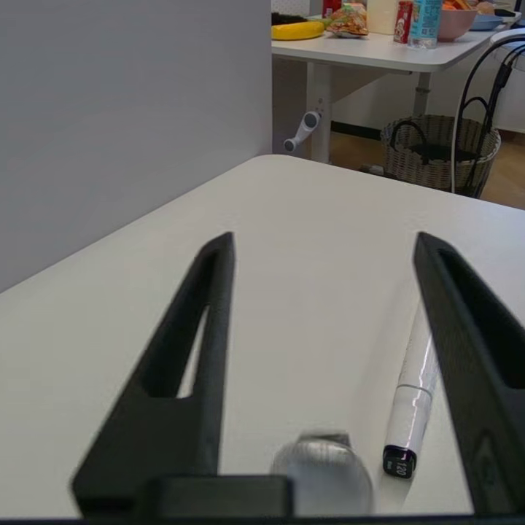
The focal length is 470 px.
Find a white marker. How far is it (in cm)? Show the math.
Location: (408, 420)
Opposite edges: (397, 387), (432, 394)
Apparent span = √((432 - 397)² + (394 - 387)²) = 36 px
Actual span ≈ 1.6 cm
Distance = focal length × actual span / apparent span = 470 × 1.6 / 36 = 20.9 cm
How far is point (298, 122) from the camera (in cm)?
137.2
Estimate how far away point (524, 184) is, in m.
1.96
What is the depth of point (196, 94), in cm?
39.9
